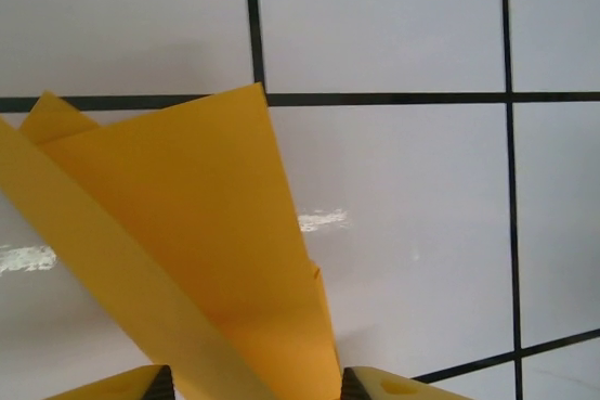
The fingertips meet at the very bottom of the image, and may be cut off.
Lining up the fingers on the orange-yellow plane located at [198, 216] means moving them 1.6 cm left and 2.5 cm up.
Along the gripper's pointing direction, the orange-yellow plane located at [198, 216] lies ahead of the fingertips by 3.4 cm.
